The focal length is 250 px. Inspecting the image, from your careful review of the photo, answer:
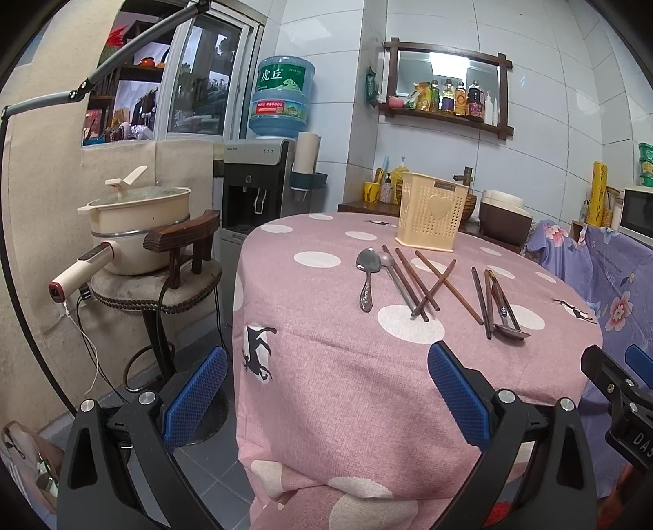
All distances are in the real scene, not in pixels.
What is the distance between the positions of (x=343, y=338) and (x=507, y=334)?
0.18m

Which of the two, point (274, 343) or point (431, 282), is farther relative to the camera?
point (431, 282)

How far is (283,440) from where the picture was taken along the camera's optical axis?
189 mm

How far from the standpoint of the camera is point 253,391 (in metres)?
0.25

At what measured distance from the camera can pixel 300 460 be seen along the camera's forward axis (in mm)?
166

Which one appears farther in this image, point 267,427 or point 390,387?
point 267,427

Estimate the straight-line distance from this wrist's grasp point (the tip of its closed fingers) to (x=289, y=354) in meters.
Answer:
0.09

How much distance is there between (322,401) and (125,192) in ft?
1.85

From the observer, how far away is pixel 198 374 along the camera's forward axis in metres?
0.08

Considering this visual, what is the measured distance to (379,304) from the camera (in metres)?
0.27

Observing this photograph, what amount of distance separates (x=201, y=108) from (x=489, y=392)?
127.6 centimetres

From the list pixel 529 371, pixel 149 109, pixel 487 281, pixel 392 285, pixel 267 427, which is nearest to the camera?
pixel 529 371

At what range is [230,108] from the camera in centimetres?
92.5

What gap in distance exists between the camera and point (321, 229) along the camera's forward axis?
55.4 cm

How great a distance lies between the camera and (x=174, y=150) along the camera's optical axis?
74.0 cm

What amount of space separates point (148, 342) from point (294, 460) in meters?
0.94

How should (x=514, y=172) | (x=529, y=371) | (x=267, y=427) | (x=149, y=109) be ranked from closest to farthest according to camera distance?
(x=529, y=371) < (x=267, y=427) < (x=149, y=109) < (x=514, y=172)

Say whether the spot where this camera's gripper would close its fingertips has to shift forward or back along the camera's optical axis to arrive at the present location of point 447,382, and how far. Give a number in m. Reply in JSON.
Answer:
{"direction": "back", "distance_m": 0.041}

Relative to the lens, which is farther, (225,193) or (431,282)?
(225,193)

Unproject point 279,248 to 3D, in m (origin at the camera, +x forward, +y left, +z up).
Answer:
(0.402, 0.077, 0.041)

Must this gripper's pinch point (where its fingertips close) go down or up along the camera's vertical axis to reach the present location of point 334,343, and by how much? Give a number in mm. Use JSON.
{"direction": "down", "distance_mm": 22}

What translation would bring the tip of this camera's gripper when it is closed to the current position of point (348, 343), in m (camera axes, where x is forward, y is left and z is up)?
(0.068, -0.018, -0.023)

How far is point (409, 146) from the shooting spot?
4.005 feet

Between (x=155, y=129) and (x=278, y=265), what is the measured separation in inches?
33.12

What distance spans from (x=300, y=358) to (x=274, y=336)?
0.125 feet

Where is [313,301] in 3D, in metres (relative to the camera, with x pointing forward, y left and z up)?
(0.257, 0.014, -0.029)

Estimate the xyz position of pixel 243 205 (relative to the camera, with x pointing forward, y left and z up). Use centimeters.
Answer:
(102.1, 36.3, 29.5)
